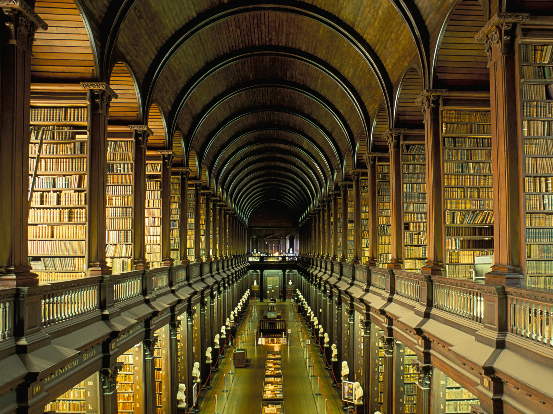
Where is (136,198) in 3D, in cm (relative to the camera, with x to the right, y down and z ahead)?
(-286, -18, 897)

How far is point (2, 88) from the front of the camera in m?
4.37

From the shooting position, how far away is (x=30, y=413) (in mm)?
4020

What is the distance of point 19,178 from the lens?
14.6 feet

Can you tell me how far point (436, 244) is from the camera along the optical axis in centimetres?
703

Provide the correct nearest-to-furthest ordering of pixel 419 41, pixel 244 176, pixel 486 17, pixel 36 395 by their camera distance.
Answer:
pixel 36 395 < pixel 486 17 < pixel 419 41 < pixel 244 176

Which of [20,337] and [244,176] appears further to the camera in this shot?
[244,176]

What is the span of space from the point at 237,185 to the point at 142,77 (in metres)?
21.7

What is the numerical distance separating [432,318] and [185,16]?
306 inches

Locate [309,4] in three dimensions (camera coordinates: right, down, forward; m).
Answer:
(0.76, -4.62, 10.10)

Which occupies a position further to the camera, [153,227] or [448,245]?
[153,227]

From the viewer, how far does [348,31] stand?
9.93 m

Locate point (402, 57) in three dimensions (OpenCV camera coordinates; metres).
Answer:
(2.47, -2.93, 8.71)

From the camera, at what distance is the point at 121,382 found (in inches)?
338

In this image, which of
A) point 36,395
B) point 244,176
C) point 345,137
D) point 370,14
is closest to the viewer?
point 36,395

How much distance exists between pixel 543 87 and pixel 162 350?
9.11 metres

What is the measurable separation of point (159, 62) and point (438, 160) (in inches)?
239

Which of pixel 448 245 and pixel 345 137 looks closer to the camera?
pixel 448 245

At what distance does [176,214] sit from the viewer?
523 inches

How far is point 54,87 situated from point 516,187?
6.61m

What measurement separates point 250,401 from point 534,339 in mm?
10283

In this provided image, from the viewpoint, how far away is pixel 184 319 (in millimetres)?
12474

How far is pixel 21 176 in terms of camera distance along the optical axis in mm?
4485
